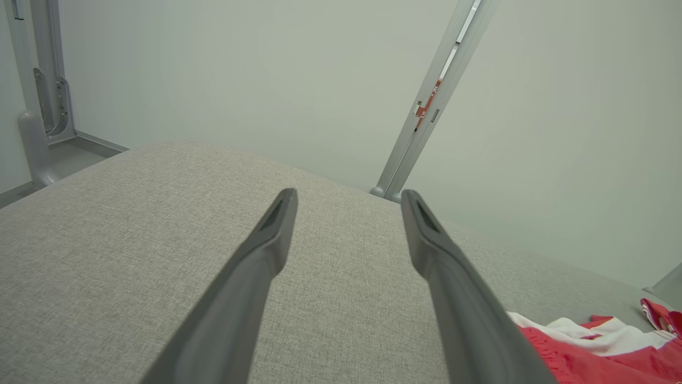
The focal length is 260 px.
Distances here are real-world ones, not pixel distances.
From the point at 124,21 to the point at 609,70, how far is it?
119.3 centimetres

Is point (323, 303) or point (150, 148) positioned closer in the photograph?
point (323, 303)

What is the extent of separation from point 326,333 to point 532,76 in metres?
0.704

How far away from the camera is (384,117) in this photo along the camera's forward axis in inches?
26.77

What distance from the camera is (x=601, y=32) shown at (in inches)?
21.34

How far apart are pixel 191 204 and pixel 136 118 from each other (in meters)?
0.695

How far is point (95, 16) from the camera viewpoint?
0.646 metres

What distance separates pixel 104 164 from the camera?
32.4 centimetres

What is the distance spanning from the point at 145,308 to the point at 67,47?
3.103 ft

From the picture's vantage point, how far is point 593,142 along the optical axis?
640 mm

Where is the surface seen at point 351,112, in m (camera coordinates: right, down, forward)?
(0.024, -0.184, 0.683)

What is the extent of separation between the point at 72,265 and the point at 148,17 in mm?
716

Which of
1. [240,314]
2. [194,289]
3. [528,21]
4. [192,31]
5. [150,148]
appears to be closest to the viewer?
[240,314]

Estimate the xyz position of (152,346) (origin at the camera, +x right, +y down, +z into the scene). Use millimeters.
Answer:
(-127, 109, 166)

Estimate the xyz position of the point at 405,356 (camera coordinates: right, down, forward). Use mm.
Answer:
(51, 143, 212)

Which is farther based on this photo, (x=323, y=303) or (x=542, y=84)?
(x=542, y=84)

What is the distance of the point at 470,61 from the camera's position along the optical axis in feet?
1.972

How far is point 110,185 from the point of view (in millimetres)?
281

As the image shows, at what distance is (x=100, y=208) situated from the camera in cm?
24.9

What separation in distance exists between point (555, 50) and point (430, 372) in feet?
2.324

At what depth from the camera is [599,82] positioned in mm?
583

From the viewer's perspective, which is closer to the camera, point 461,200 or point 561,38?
point 561,38

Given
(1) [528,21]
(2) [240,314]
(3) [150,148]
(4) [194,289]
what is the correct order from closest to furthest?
1. (2) [240,314]
2. (4) [194,289]
3. (3) [150,148]
4. (1) [528,21]
